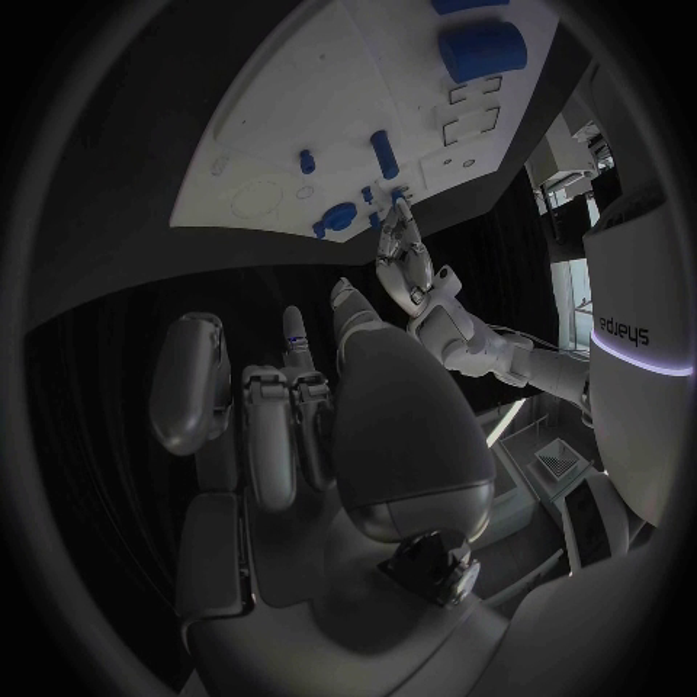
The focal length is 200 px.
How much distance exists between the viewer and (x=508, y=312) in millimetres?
1167

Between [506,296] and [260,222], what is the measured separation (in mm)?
1642

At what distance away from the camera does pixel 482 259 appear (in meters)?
1.222

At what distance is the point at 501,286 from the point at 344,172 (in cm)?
156.1

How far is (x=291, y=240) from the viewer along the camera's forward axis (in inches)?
13.65

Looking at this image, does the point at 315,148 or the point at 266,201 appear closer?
the point at 315,148

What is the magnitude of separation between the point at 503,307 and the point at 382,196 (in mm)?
1478

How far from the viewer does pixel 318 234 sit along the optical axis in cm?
31.5

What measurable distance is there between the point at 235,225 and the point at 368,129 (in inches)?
7.25

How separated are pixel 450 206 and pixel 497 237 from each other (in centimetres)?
110.7

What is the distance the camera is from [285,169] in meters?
0.147

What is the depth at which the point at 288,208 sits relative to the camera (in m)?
0.233

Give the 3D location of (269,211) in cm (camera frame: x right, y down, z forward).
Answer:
(-9.7, -14.4, 22.1)

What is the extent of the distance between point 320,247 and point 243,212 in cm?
26.6

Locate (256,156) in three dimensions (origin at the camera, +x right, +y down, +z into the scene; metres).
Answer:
(-0.070, -0.123, 0.118)

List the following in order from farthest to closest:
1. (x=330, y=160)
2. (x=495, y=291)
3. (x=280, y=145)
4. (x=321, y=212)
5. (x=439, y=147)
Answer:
(x=495, y=291), (x=321, y=212), (x=439, y=147), (x=330, y=160), (x=280, y=145)

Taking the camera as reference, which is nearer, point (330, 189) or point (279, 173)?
point (279, 173)

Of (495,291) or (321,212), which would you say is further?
(495,291)

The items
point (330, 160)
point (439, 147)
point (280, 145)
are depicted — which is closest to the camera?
point (280, 145)

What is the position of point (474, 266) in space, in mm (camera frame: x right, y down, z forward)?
(981, -489, 1219)

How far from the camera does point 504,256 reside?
1.078 meters

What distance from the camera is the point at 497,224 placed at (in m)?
1.047

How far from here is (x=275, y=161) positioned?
133 millimetres
